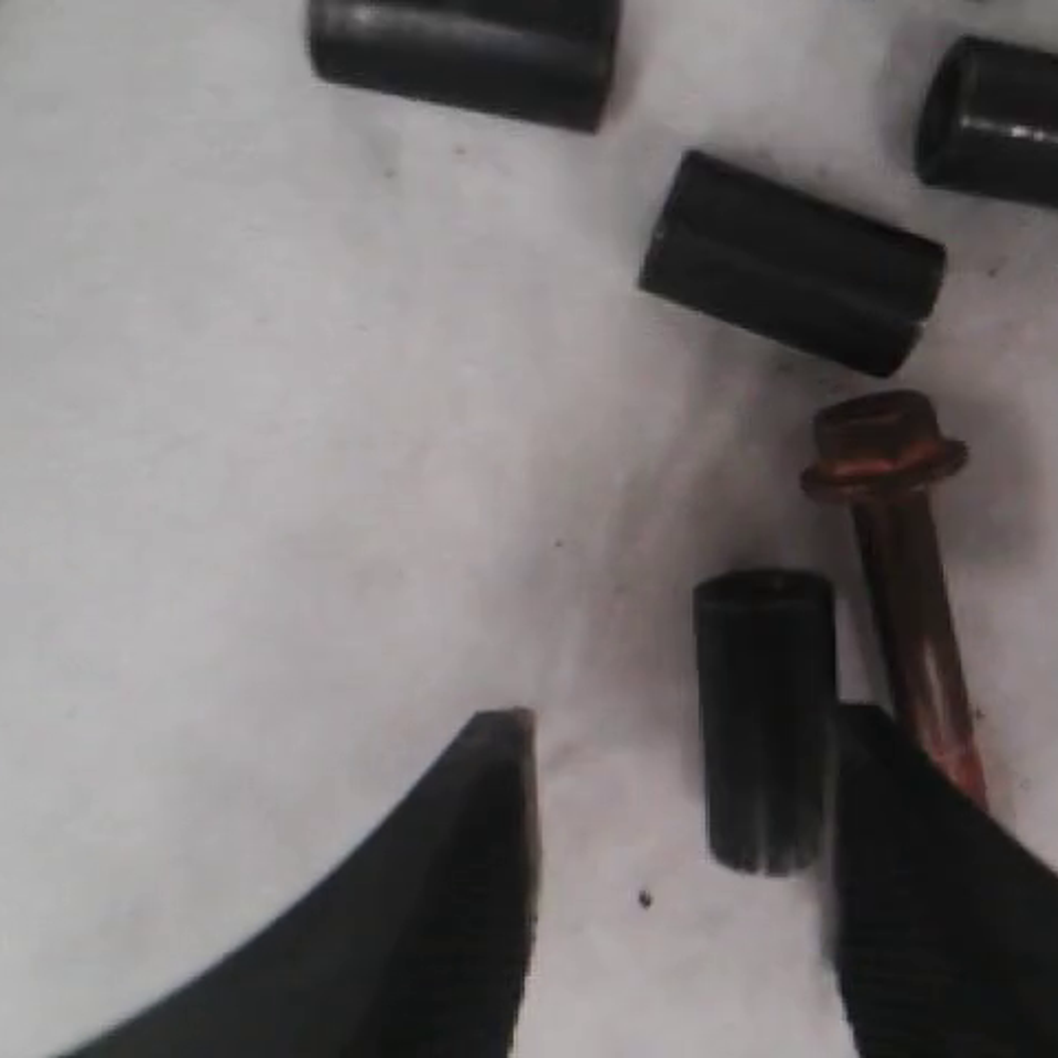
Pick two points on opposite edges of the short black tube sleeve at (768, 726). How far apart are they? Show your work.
True span ≈ 3.7 cm
Edges: (761, 568), (775, 875)
Span in the image = √((775 − 761)² + (875 − 568)²) = 307 px
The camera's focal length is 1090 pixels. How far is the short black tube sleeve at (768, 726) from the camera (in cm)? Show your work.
Depth = focal length × true span ÷ span in the image = 1090 × 3.7 ÷ 307 = 13.1 cm
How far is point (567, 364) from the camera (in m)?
0.138
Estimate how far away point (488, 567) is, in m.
0.141
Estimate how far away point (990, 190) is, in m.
0.133
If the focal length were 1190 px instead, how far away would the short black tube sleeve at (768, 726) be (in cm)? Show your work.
Depth = focal length × true span ÷ span in the image = 1190 × 3.7 ÷ 307 = 14.3 cm
